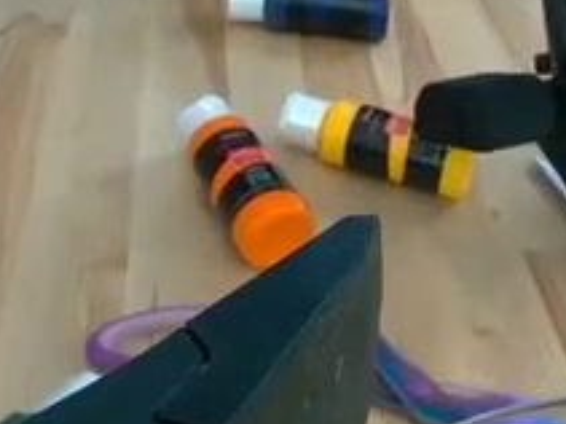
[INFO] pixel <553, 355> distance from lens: 36 centimeters
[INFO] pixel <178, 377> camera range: 7 centimeters
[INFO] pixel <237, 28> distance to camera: 57 centimeters
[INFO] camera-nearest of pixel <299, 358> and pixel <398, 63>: Pixel <299, 358>
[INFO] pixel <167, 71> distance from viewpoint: 52 centimeters
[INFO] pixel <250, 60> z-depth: 53 centimeters
